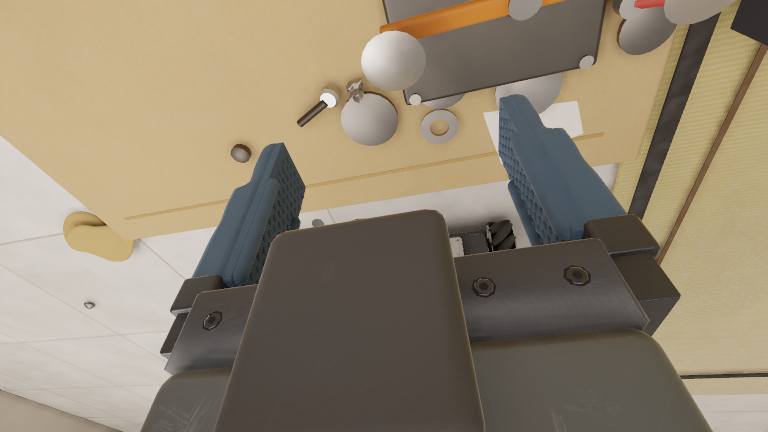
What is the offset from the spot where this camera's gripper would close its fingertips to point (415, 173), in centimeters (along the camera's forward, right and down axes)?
(40.5, 4.9, -3.9)

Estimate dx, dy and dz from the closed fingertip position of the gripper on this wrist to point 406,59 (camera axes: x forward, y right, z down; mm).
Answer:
(89, 12, -82)

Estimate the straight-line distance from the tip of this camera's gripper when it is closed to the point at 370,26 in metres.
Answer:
0.322

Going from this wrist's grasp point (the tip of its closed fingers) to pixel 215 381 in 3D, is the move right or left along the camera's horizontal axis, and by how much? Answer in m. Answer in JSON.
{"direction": "left", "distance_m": 0.037}

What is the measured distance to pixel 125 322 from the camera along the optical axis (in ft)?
3.805

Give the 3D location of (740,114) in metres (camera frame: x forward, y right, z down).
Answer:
(0.502, 0.533, -0.152)

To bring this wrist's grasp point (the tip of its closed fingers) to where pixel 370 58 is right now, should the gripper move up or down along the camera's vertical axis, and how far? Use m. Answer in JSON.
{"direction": "up", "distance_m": 0.083}

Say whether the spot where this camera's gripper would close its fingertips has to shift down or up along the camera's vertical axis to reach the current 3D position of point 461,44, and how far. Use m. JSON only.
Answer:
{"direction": "up", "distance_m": 0.174}

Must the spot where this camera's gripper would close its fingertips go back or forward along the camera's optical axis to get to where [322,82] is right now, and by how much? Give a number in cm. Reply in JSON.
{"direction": "forward", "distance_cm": 30.5}

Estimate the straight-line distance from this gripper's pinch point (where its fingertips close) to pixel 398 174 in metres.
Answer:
0.411

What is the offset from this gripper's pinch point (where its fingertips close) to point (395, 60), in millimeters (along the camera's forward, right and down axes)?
(90, 5, -82)

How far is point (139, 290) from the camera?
1001 millimetres

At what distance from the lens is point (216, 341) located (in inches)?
2.87

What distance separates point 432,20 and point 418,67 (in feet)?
0.141

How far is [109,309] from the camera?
109.9 cm

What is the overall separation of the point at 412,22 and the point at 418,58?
0.040 metres

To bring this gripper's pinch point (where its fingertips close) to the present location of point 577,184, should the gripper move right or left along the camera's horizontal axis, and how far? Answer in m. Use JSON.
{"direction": "right", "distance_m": 0.050}

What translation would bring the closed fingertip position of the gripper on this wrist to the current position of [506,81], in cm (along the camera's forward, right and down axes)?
(27.6, 15.4, -14.1)

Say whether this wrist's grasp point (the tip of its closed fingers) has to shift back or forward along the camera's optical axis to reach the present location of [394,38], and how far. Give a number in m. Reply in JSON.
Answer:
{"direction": "forward", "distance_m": 0.077}

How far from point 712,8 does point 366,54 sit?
22.5cm
